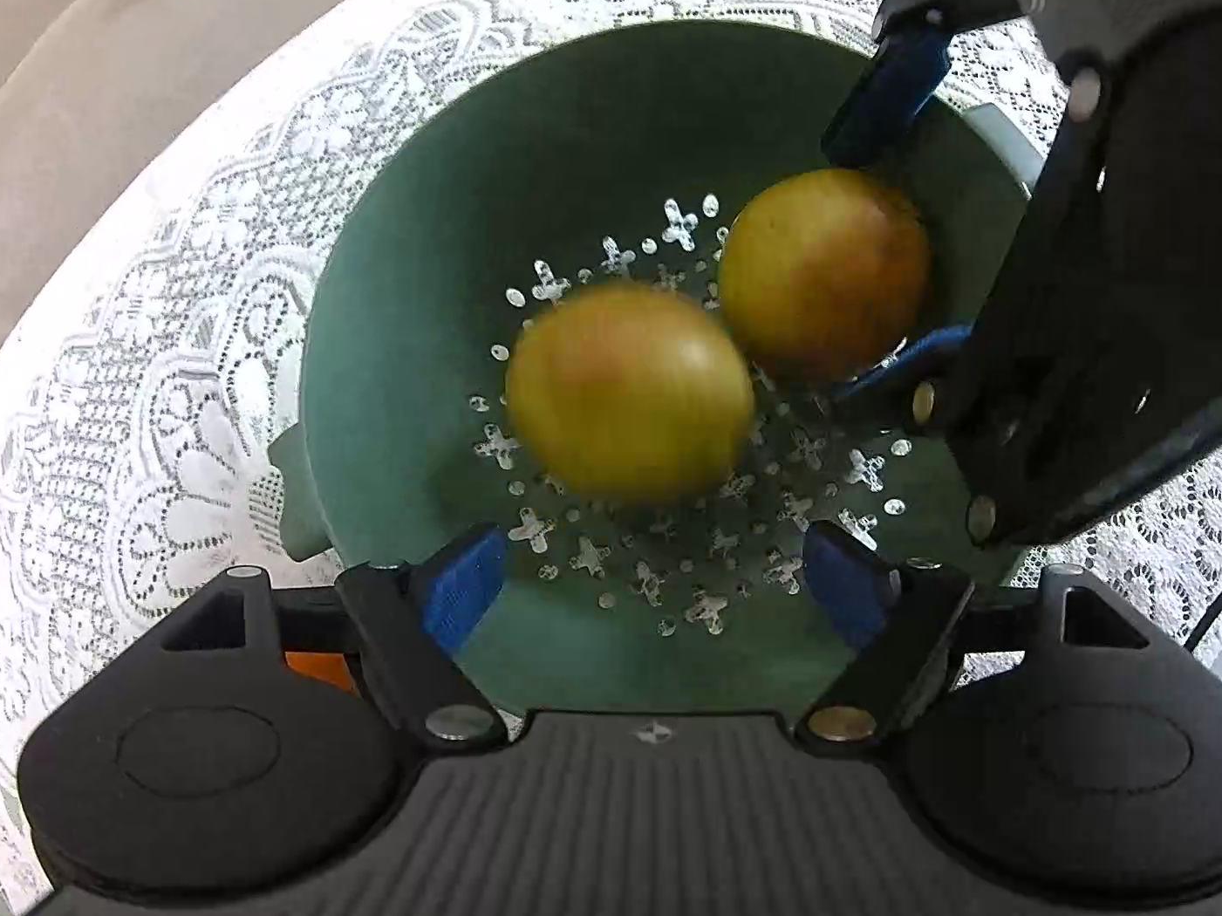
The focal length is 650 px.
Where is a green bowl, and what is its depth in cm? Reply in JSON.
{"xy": [686, 609], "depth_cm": 19.2}
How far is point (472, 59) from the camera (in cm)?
29.6
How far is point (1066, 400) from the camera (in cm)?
7.6
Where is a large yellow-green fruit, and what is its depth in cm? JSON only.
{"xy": [628, 388], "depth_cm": 15.5}
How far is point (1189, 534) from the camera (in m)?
0.18
